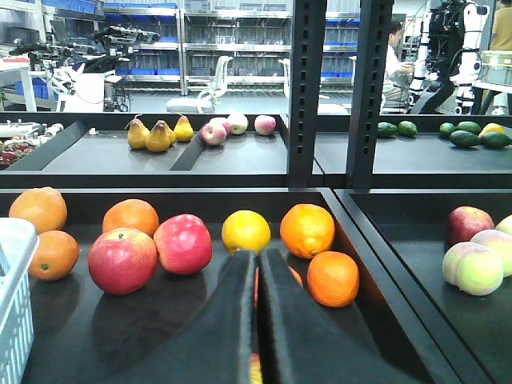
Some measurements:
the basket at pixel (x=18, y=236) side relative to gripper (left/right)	left
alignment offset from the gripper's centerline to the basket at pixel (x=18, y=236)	left by 26.3 cm; down by 14.9 cm
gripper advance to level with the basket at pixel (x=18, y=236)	30.7 cm
